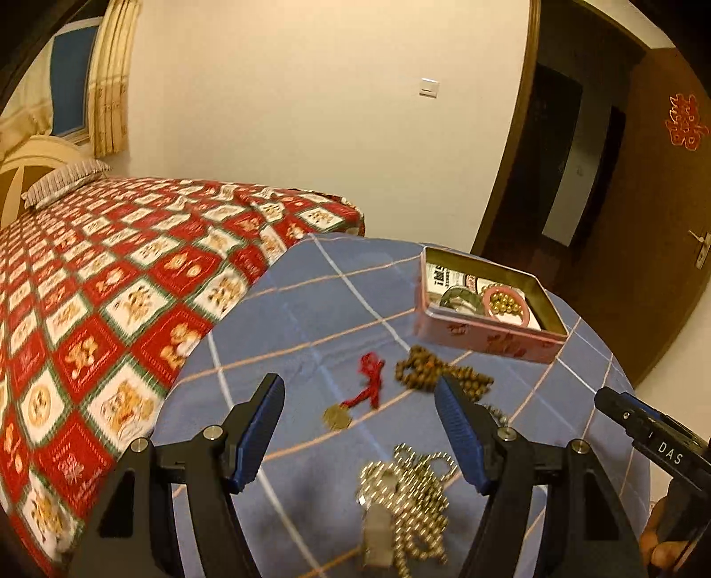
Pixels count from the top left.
Question: Which one's nearer, the spot at pixel x=246, y=224 or the spot at pixel x=530, y=422? Tell me briefly.
Answer: the spot at pixel x=530, y=422

Question: Next: the spot at pixel x=452, y=421 or the spot at pixel x=344, y=142, which is closer to the camera? Tell me briefly.
Answer: The closer one is the spot at pixel x=452, y=421.

Question: Next: the spot at pixel x=360, y=355 or the spot at pixel x=531, y=246, which is closer to the camera? Tell me briefly.
Answer: That's the spot at pixel x=360, y=355.

Question: Give the 3D distance separating the spot at pixel x=330, y=147 and the spot at pixel x=246, y=224. (in meters) Tell me briefly.
Answer: Best guess: 1.150 m.

Question: Let me know the depth of the spot at pixel x=330, y=147. (in meters) Tell me briefly.
Answer: The depth is 1.325 m.

Question: how far the spot at pixel x=452, y=421 from the spot at pixel x=344, y=142
(in meters) Tell me briefly.
Answer: I'd say 1.518 m.

Question: need distance the spot at pixel x=530, y=422 to the spot at pixel x=531, y=246
(in meters) Tell me briefly.
Answer: 3.003 m or so.

